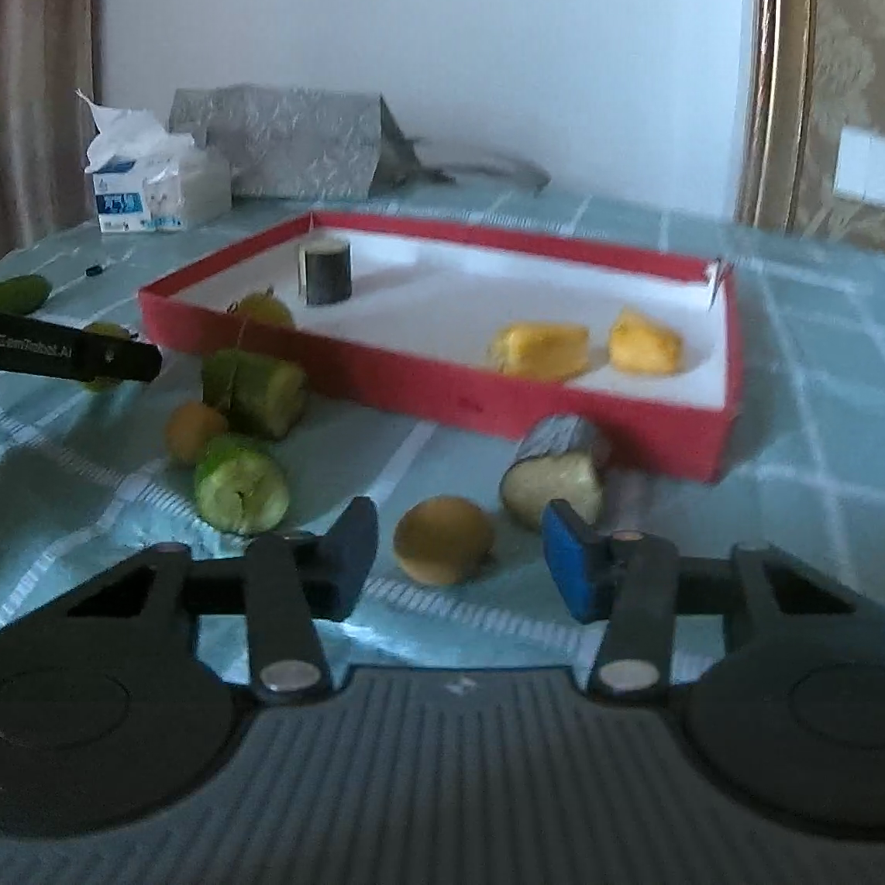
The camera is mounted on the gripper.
What's the camera depth reading for the green fruit at (237, 480)?
18 centimetres
How far from the green fruit at (237, 480) is the dark cut cylinder at (328, 256)?
20 centimetres
Can I get the width of the dark cut cylinder at (328, 256)?
3 centimetres
Which has the lower depth value, the tissue box at (147, 194) or the dark cut cylinder at (328, 256)?
the dark cut cylinder
